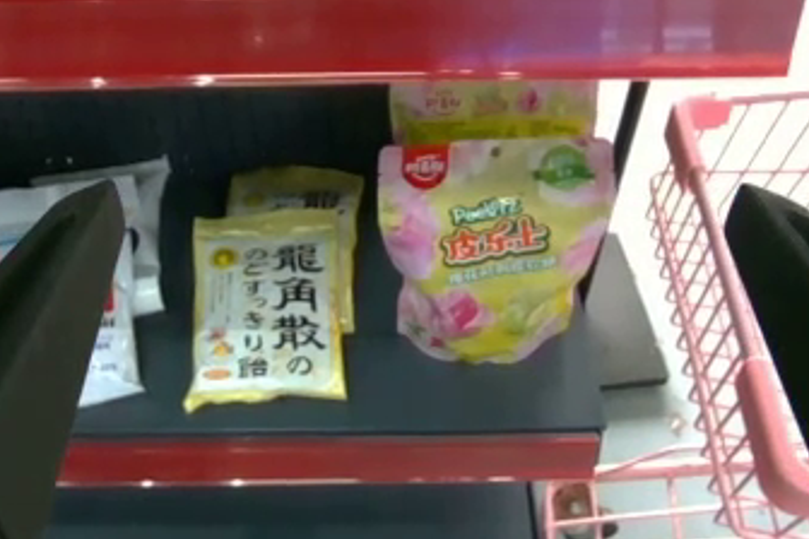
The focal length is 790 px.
**Does the yellow packet seen at (263, 256) have a width larger than 6 centimetres?**
yep

**Quick one: depth of the yellow packet seen at (263, 256)? Tell me briefly.**
It's roughly 71.9 centimetres from the lens.

